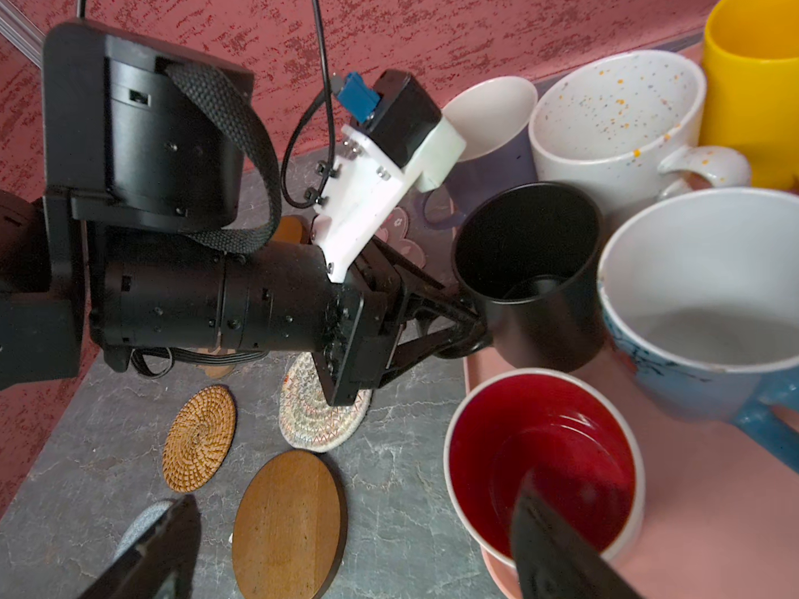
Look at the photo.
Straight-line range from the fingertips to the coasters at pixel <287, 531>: 24.6 cm.
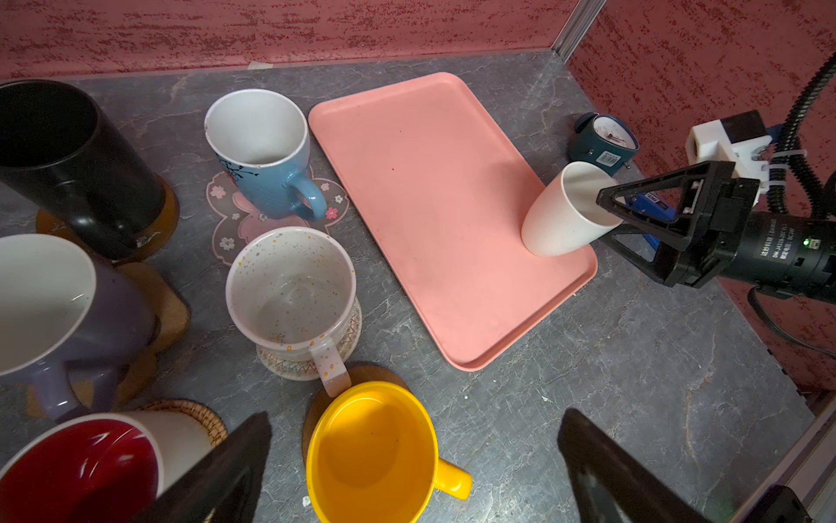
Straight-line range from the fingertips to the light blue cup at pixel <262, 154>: 31.2 cm.
